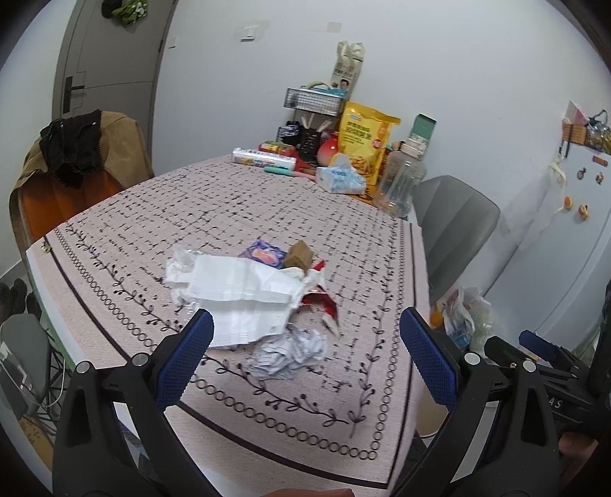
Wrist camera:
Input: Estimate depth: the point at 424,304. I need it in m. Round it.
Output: approximately 0.36 metres
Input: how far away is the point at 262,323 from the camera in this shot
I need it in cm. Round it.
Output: approximately 20 centimetres
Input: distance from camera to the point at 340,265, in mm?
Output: approximately 396 millimetres
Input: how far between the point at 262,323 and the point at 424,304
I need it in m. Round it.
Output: approximately 0.30 metres
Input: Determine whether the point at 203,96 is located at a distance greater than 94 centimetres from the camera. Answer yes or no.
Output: yes
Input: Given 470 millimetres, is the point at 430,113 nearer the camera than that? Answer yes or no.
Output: no
